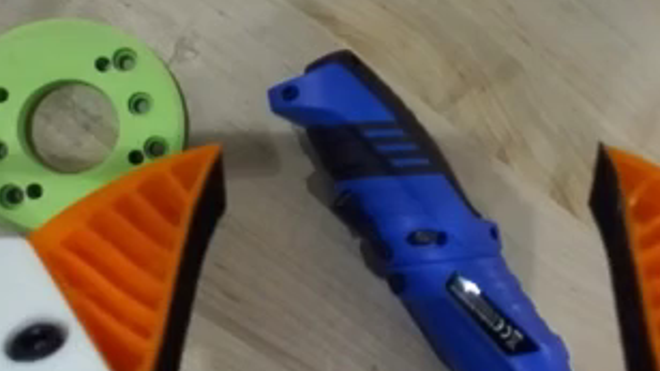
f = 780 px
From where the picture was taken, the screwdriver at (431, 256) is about 0.31 m away.
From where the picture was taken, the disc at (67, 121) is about 0.33 m away.
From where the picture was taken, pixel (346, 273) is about 0.35 m away.
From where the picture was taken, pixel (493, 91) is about 0.36 m away.
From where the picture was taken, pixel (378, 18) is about 0.35 m away.
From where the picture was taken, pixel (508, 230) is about 0.37 m away.
